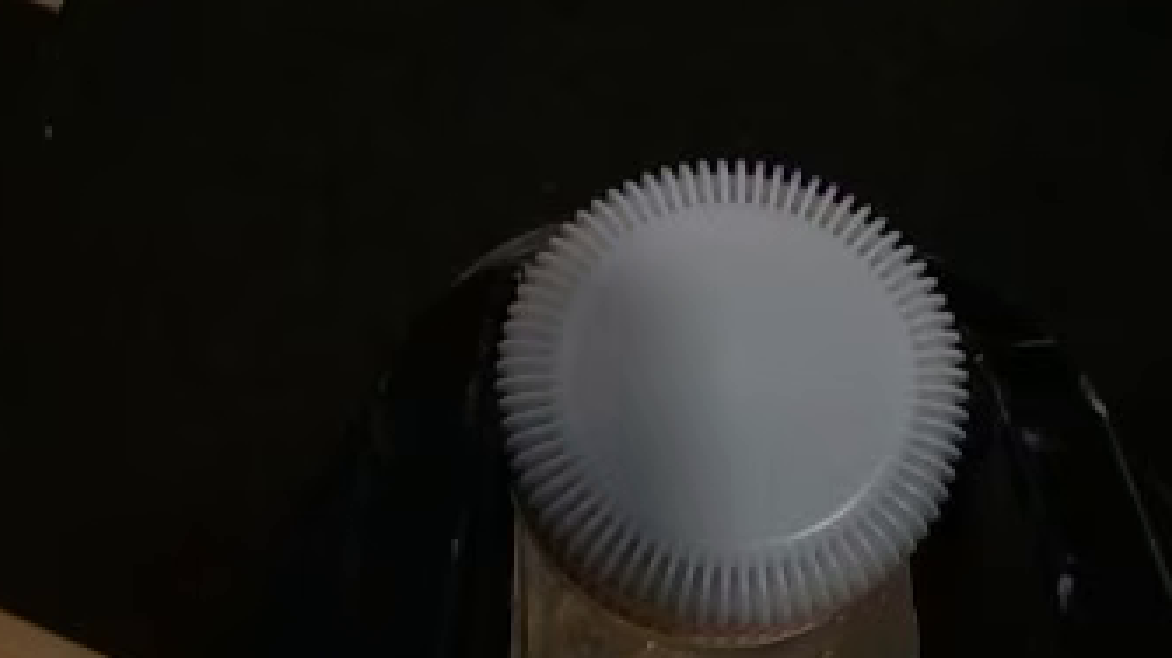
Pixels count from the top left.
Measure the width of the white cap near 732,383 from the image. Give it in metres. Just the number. 0.027
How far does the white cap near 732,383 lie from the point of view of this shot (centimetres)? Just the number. 8.0
